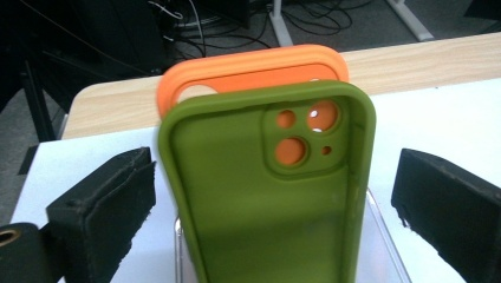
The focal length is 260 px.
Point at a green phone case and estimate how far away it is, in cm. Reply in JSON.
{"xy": [266, 195], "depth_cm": 10.9}
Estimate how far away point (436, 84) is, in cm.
29.9
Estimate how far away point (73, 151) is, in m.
0.24
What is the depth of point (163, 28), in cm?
126.6
